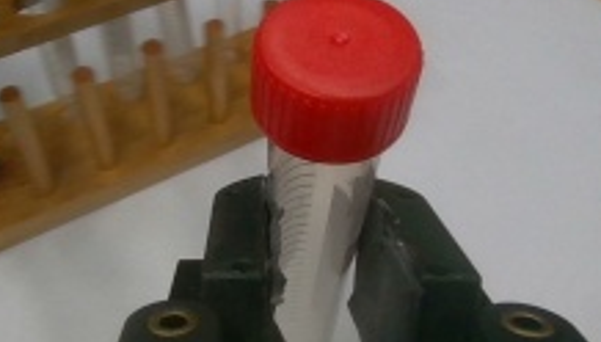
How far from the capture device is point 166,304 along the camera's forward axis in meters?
0.072

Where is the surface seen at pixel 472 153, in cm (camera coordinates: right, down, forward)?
(8.9, -0.9, 32.2)

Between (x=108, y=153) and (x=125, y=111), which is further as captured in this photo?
(x=125, y=111)

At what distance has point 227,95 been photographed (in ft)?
0.965

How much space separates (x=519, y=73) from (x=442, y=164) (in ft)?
0.304

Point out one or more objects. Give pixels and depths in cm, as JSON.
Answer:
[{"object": "red-capped tube", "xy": [329, 164], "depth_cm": 6.2}]

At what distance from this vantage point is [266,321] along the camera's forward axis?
0.075 m

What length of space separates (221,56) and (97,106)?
60 millimetres

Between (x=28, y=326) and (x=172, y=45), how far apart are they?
0.492 ft

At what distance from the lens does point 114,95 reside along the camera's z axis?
31.2cm

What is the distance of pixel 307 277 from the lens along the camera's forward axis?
0.305ft

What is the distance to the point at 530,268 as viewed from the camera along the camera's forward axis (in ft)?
0.908

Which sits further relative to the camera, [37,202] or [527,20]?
[527,20]

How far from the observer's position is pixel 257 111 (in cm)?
6.2

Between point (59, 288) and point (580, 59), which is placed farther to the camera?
point (580, 59)

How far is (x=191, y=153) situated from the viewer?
0.292 m

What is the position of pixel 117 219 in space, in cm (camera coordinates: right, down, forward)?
(-8.7, 2.3, 27.8)

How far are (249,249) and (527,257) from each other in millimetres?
232
